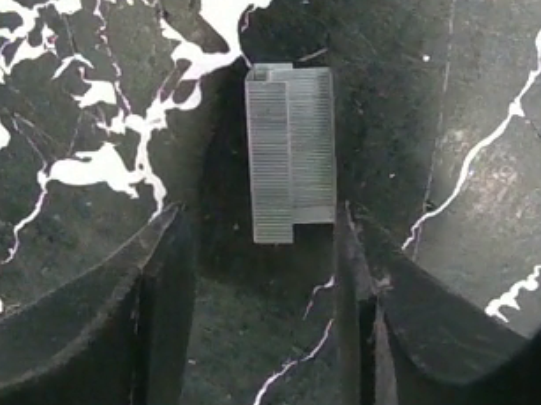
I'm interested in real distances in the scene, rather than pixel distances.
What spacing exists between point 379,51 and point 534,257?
5.6 cm

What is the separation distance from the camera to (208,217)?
16.6cm

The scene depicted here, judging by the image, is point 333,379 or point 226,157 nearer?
point 226,157

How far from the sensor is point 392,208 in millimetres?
160

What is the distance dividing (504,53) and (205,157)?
2.50 inches

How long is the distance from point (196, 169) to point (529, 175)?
0.225 feet

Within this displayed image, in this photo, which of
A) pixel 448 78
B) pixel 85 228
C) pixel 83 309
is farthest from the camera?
pixel 85 228

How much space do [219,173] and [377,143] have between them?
3.4cm

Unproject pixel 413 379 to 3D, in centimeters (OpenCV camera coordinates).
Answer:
(1.2, 1.4, 6.3)

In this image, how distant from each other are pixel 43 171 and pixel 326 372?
0.257 feet

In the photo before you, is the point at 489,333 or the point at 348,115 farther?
the point at 348,115

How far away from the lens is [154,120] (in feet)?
0.516

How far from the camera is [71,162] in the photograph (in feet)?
0.537

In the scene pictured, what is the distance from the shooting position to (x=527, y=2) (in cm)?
13.8

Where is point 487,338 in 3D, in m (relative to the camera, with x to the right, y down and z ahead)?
(0.023, 0.014, 0.082)

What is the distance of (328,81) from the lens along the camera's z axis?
0.148 meters

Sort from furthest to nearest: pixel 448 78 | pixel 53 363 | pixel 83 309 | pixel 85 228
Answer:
pixel 85 228
pixel 448 78
pixel 83 309
pixel 53 363

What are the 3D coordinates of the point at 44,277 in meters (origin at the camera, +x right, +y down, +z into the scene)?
(-0.051, 0.017, 0.178)

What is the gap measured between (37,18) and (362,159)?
0.232 feet

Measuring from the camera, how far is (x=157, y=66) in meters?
0.152

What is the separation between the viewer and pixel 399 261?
0.111 meters

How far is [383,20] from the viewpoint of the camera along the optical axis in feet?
0.467
